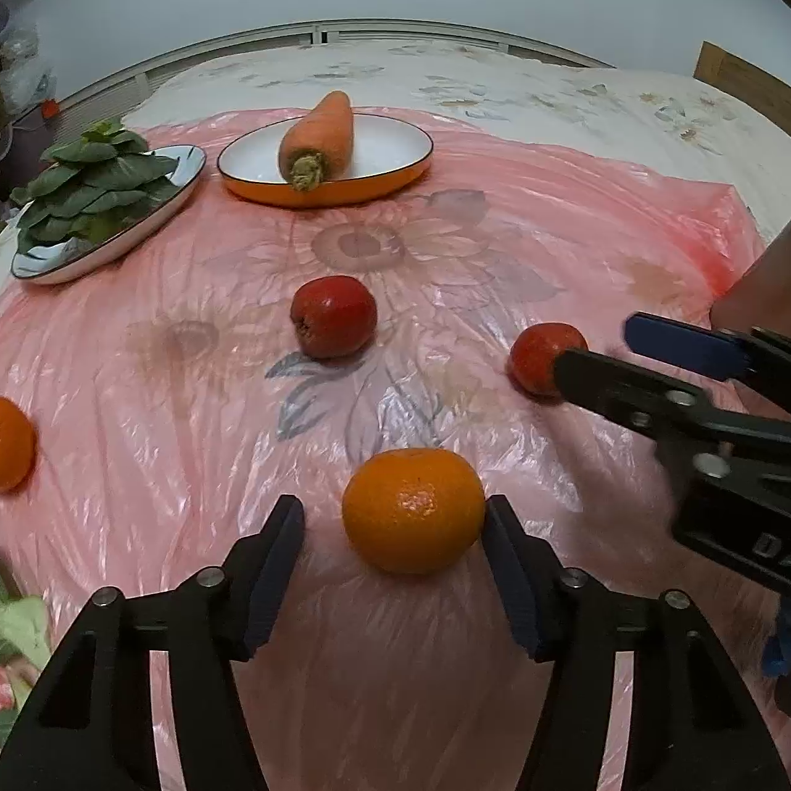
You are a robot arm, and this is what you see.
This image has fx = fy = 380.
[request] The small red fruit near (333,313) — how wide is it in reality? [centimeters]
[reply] It's about 3.3 cm across.
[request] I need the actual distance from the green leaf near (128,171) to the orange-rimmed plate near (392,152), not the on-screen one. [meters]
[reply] Roughly 0.200 m in a straight line.
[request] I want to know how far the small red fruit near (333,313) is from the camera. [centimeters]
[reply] Its depth is about 14.0 cm.
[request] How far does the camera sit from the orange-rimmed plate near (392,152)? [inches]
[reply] The orange-rimmed plate near (392,152) sits about 9.9 in away.
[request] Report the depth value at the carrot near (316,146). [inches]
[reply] Roughly 7.5 in.
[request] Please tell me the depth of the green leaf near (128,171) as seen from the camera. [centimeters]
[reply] Looks like 17.5 cm.
